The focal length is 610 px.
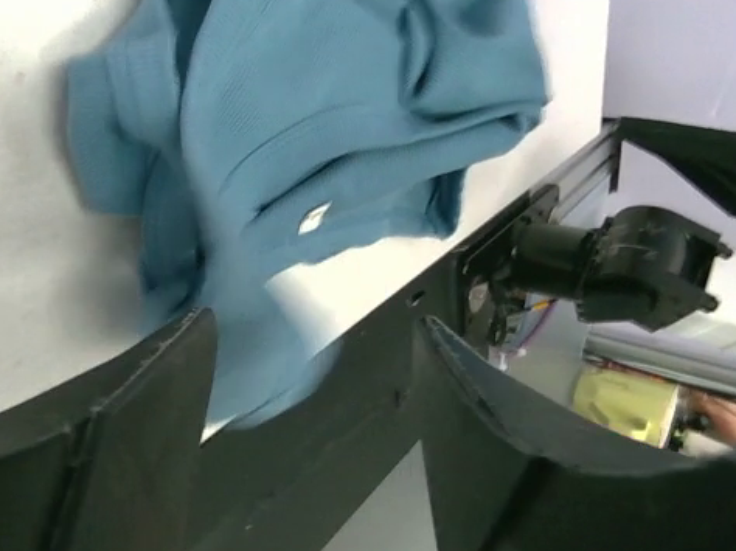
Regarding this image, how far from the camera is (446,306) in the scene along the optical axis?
1.539 ft

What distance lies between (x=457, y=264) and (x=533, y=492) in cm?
40.6

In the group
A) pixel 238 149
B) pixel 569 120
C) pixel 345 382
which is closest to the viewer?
pixel 238 149

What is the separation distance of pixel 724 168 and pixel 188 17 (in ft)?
0.762

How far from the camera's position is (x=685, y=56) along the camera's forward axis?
2.166 ft

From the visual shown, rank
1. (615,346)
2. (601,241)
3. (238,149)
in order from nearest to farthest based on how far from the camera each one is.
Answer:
(238,149) < (601,241) < (615,346)

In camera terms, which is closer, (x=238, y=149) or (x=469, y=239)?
(x=238, y=149)

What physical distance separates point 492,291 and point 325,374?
0.667 ft

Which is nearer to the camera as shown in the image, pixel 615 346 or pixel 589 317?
pixel 589 317

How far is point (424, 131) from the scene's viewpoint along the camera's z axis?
0.883 feet

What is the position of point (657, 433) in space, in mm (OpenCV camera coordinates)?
(345, 189, 752)

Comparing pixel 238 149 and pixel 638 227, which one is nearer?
pixel 238 149

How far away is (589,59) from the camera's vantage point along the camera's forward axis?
62.0 cm

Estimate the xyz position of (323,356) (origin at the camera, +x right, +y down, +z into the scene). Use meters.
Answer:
(-0.025, 0.046, 0.349)

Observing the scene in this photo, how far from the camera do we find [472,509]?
0.090 meters

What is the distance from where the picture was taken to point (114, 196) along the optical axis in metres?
0.206

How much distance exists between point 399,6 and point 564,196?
0.416 meters

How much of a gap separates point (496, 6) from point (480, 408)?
0.247m

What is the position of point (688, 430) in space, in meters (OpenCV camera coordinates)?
(0.704, 0.340, 1.385)

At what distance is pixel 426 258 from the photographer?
1.396 ft

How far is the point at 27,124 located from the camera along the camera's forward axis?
188 mm

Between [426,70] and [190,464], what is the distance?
0.204 metres

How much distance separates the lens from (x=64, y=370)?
0.218m
